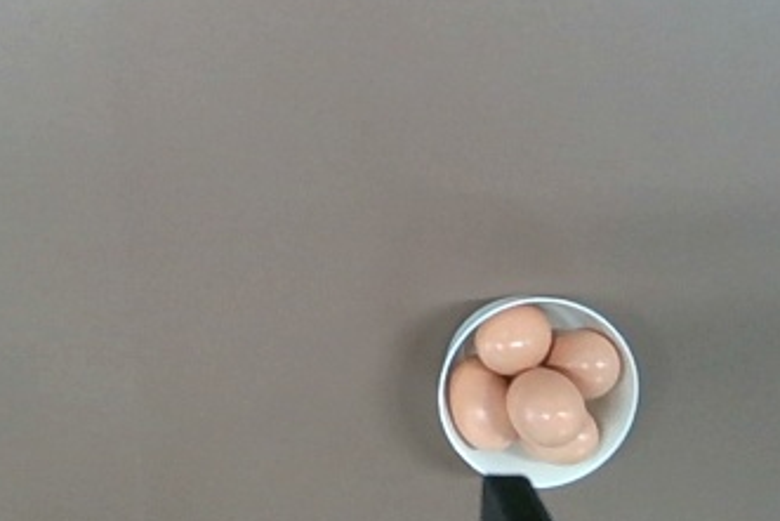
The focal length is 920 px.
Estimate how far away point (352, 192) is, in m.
0.568
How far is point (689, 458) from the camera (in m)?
0.587
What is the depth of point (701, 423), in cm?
58.4
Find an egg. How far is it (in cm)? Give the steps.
Pixel: (477, 392)
Opposite edges: (470, 359), (487, 450)
Size in pixels = √((487 - 470)² + (450 - 359)²) = 93 px
Physical size ≈ 5.3 cm
Distance from the camera = focal length · physical size / size in pixels = 920 · 5.3 / 93 = 52.4 cm
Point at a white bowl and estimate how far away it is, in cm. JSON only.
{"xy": [613, 411], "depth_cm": 54.2}
